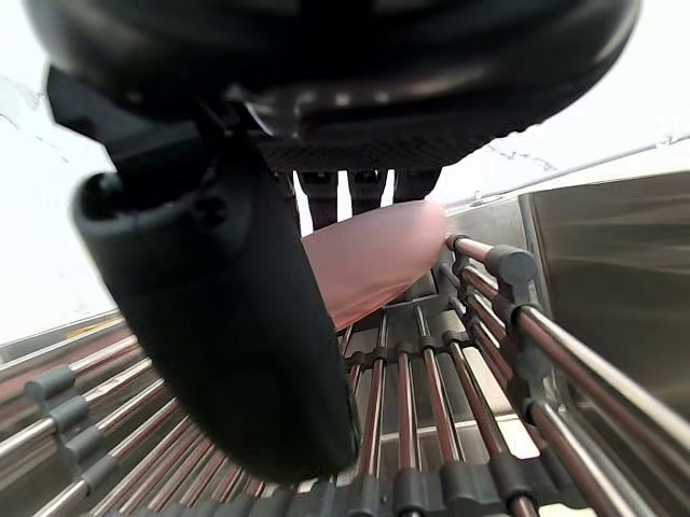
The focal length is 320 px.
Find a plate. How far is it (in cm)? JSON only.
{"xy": [377, 260], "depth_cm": 11.9}
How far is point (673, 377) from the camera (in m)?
0.163
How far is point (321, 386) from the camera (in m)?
0.070
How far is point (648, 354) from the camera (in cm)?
17.4
